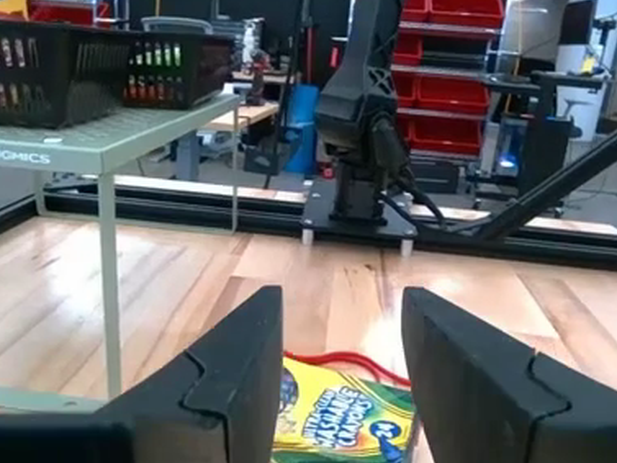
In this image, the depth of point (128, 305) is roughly 41.9 centimetres.
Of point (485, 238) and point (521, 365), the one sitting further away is point (485, 238).
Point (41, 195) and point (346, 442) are 49.2 centimetres apart.
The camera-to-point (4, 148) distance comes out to 24.4 centimetres.
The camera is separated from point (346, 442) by 25.8 centimetres.
